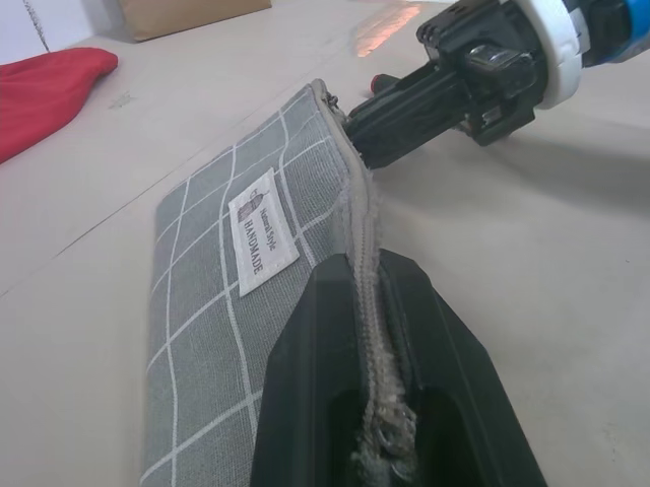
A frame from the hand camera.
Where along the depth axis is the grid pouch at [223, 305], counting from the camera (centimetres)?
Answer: Around 14 cm.
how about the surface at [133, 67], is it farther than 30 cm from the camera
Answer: Yes.
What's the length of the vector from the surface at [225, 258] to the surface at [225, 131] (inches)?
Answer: Around 8 in.
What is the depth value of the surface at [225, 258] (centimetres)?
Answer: Around 15 cm.
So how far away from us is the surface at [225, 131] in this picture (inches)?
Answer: Around 13 in.
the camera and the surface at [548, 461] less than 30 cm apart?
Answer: Yes.
